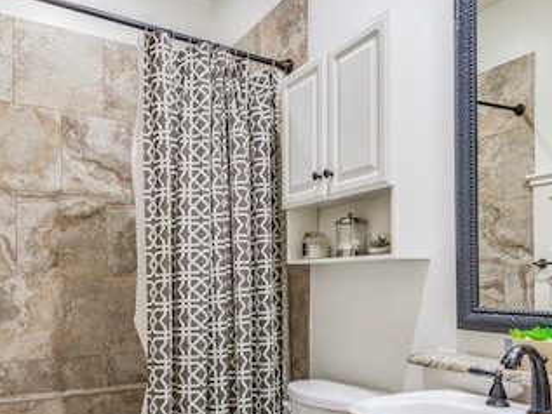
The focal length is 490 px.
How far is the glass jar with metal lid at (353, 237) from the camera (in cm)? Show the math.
Opposite edges: (351, 212), (351, 257)
Physical span ≈ 15.8 cm
Span in the image = 257 − 212 = 45 px
Distance = focal length × physical span / span in the image = 490 × 15.8 / 45 = 172.0 cm
